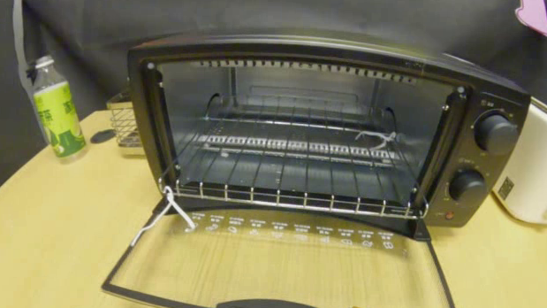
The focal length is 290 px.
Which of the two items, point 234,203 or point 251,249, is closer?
point 251,249

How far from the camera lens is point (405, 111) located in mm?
311

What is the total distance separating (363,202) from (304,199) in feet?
0.184

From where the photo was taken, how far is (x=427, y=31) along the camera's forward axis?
19.82 inches

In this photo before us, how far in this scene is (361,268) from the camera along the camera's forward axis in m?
0.230

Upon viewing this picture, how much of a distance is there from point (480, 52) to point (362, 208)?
22.73 inches

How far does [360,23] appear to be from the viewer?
517 mm

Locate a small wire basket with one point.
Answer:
(126, 122)

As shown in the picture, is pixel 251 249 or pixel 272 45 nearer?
pixel 272 45

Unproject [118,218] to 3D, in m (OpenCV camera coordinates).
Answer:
(-0.176, 0.075, 0.287)

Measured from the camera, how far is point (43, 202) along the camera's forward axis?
1.027 ft

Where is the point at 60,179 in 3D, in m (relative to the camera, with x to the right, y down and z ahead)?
(-0.330, 0.024, 0.361)

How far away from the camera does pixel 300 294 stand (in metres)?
0.207

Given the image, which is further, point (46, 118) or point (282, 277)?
point (46, 118)

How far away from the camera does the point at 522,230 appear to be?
0.862 feet

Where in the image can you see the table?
(11, 271)

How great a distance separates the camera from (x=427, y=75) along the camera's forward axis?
18.1 cm

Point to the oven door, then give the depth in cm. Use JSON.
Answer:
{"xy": [286, 274], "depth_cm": 22.6}

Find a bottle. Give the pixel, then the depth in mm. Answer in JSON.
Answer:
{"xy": [57, 111], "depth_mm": 350}

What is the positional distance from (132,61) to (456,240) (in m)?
0.367

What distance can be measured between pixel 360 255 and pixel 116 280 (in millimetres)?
232
